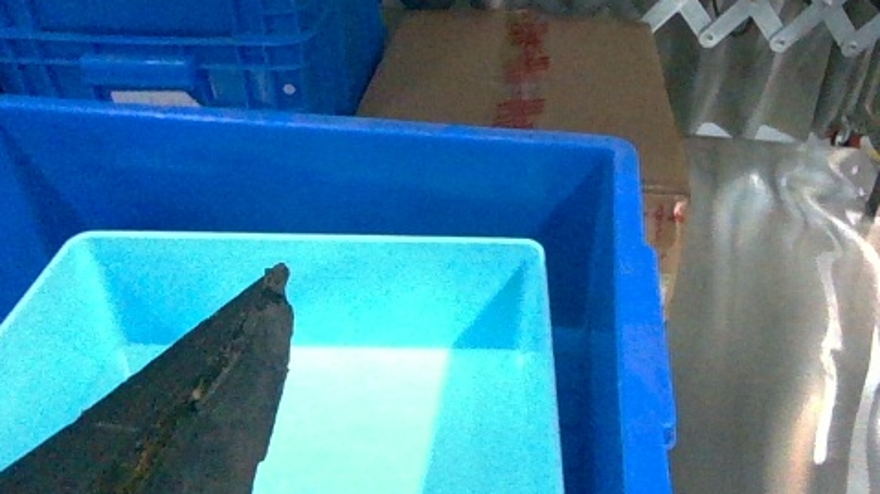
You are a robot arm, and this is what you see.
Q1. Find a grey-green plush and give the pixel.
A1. I can't spot any grey-green plush.

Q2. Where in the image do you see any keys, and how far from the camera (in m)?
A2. I'd need a view that shows the keys, and this one doesn't.

